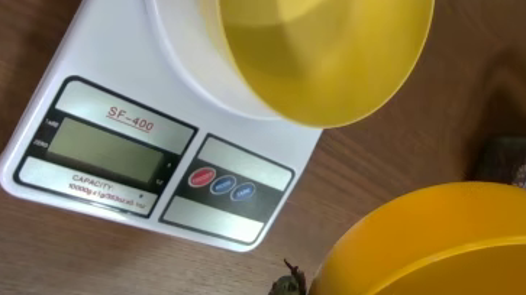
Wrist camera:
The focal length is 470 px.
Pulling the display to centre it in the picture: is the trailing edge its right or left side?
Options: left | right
left
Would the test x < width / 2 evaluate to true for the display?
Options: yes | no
yes
